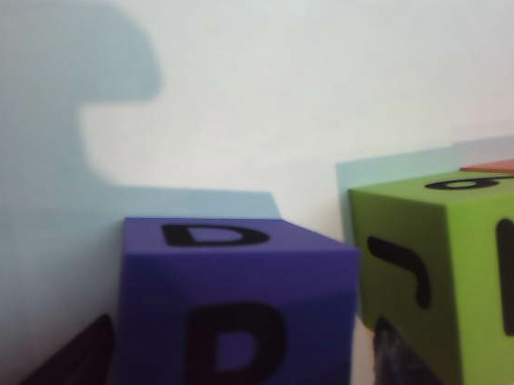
> To stop the blue block at x=231, y=301 from being pushed sideways into the green block at x=450, y=249, which side of the blue block at x=231, y=301 should a stopper go on, left or right, as the camera sees it?
[A] left
[B] right
B
> For someone standing opposite the camera and facing it, is the green block at x=450, y=249 to their right or left of the blue block at x=231, y=301?
[A] left
[B] right
A
